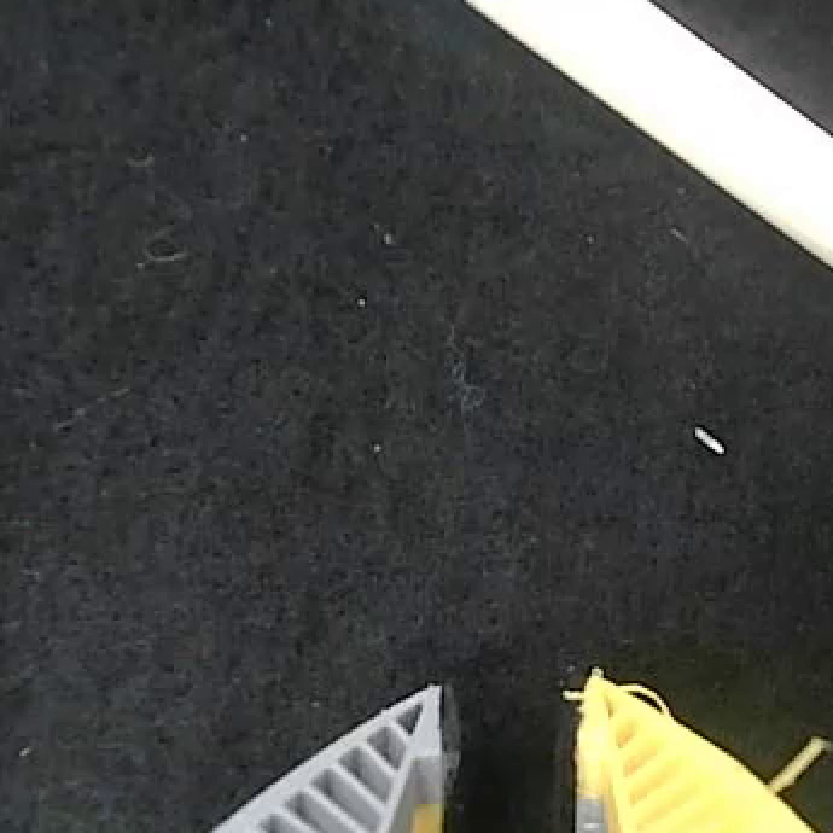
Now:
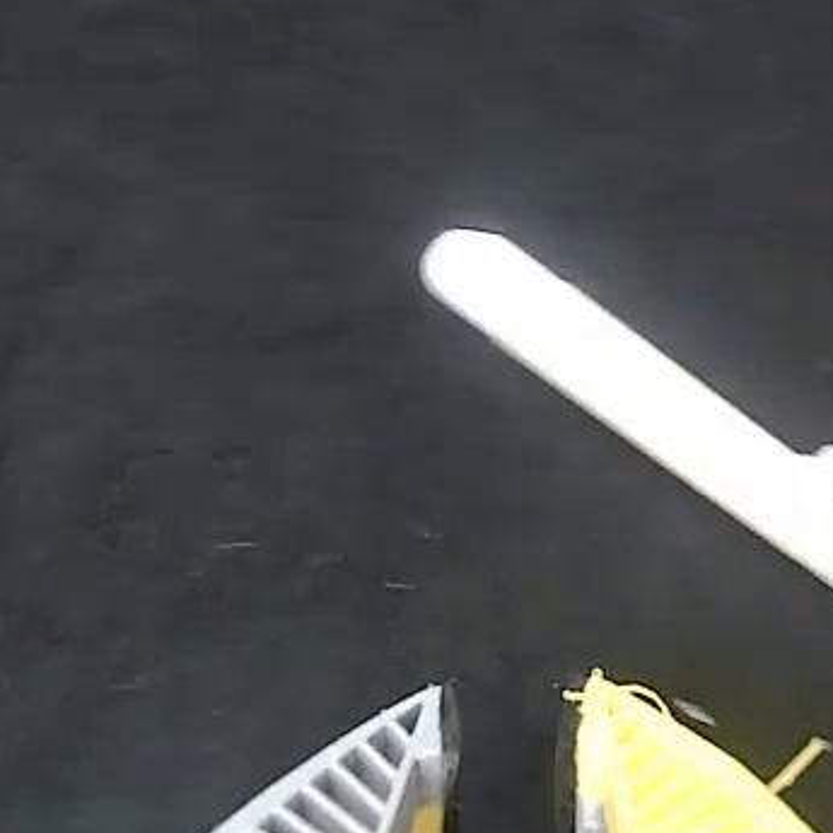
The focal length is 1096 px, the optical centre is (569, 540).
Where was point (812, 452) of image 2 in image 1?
out of view
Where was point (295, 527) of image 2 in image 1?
[228, 240]
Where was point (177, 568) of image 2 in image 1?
[92, 292]
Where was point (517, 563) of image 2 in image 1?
[494, 279]
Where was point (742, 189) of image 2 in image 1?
out of view
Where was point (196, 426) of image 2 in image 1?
[99, 117]
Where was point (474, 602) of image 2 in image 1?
[445, 326]
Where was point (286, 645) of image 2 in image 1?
[227, 381]
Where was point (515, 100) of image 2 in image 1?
out of view
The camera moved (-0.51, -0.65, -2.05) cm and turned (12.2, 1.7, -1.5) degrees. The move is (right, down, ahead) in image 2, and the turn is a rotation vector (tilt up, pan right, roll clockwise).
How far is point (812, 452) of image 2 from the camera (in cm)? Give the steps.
In image 1: out of view, so can't triangulate
Depth ~ 16.9 cm
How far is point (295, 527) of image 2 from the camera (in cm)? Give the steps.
In image 1: (228, 240)
Lens distortion: small
Without the rotation = (228, 240) rotated by (-12.2, -1.7, 1.5) degrees = (209, 470)
Disparity in x = 209 - 295 = -86 px
Pixels from centre = 209 - 569 = -360 px
Depth = (focal length * move right - pixels from centre * move ahead) / disparity = (1096 * (-0.51) - (-360) * (-2.05)) / (-86) = (-558.96 - 738) / (-86) = -1296.96 / (-86) = 15.1 cm
